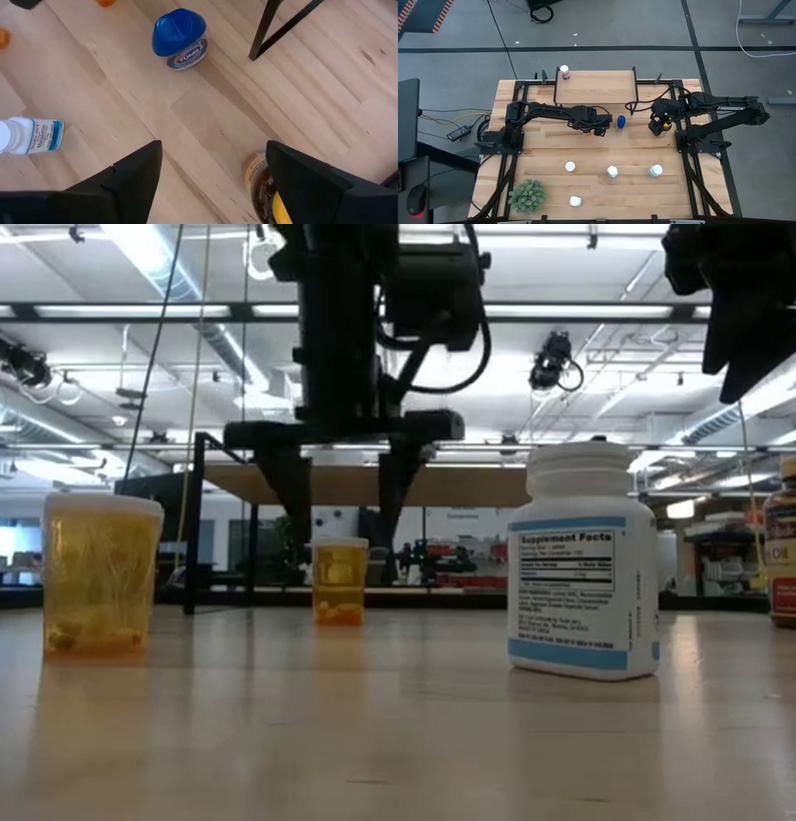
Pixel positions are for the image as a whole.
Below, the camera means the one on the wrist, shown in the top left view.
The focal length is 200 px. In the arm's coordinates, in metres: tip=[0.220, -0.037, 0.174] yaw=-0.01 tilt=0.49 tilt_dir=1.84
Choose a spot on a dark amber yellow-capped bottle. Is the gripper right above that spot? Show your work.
Dark amber yellow-capped bottle: pixel (264, 186)
Going straight down, the gripper lands at: (224, 139)
Gap right in the picture: about 0.038 m
Gap up in the picture: about -0.042 m
Picture right, in the arm's axes = (cos(yaw), sin(yaw)) = (cos(-0.01), sin(-0.01)) = (1.000, -0.010)
Picture up, in the arm's axes = (-sin(yaw), cos(yaw)) = (0.010, 1.000)
Move = gap right * picture right + gap up * picture up = 0.038 * (1.000, -0.010) + (-0.042) * (0.010, 1.000) = (0.038, -0.042) m
Goal = tip + move = (0.220, -0.037) + (0.038, -0.042) = (0.258, -0.079) m
Distance to move = sqrt(0.038^2 + (-0.042)^2) = 0.057 m
Lined up (within 0.02 m)? 0.057 >= 0.02, so no
